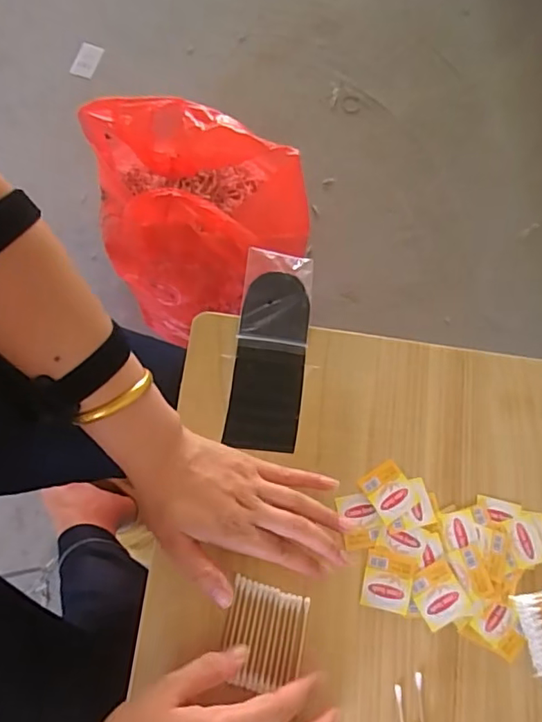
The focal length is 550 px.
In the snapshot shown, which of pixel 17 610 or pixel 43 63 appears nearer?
pixel 17 610

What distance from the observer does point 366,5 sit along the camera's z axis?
4.137 ft

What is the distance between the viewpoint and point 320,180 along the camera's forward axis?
1.161 m

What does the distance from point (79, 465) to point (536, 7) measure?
1.511 metres

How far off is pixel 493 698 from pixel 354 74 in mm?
1209

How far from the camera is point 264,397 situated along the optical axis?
0.495 metres

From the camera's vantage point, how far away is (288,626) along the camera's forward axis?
1.416 feet

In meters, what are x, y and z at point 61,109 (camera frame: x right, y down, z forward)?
(-0.459, -0.555, 1.193)

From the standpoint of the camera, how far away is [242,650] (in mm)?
399

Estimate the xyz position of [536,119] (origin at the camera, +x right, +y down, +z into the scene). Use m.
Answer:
(0.609, -0.556, 1.251)

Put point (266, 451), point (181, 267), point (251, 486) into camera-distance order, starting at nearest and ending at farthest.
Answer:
1. point (251, 486)
2. point (266, 451)
3. point (181, 267)

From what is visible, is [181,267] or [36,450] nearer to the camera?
[36,450]

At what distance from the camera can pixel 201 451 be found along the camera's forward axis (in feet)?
1.395

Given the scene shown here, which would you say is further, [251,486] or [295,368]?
[295,368]

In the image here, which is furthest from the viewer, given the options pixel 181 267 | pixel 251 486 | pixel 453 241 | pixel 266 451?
pixel 453 241

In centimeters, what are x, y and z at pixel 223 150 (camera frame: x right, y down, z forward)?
(-7.0, -31.9, 82.0)

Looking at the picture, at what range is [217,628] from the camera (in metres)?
0.431

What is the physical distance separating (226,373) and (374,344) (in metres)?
0.141

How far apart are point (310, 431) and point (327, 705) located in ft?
0.672

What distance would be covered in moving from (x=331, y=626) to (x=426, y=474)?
0.148m

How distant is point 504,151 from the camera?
122.0 centimetres

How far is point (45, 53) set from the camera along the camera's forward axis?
122.0 cm

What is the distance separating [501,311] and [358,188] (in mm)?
400
